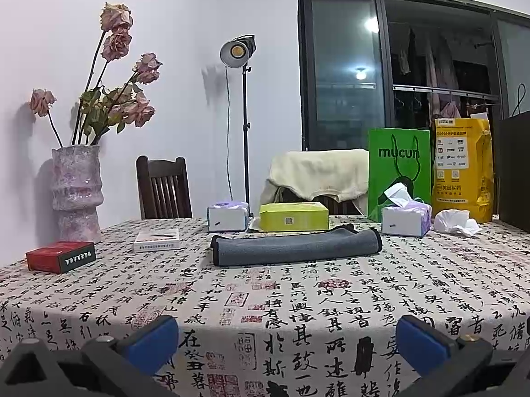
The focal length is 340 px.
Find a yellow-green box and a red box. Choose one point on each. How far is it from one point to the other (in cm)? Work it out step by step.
Yellow-green box: pixel (294, 216), depth ≈ 82.9 cm
Red box: pixel (60, 256), depth ≈ 49.2 cm
Offset across the image ≈ 41.5 cm
Depth offset = 82.9 − 49.2 = 33.7 cm
Total distance = √(offset across the image² + depth offset²) = √(41.5² + 33.7²) = 53.5 cm
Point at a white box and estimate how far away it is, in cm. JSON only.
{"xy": [156, 240], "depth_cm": 65.9}
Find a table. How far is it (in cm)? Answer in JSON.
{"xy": [336, 309], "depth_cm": 36.9}
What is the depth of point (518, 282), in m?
0.400
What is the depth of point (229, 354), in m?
0.332
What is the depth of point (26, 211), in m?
0.614
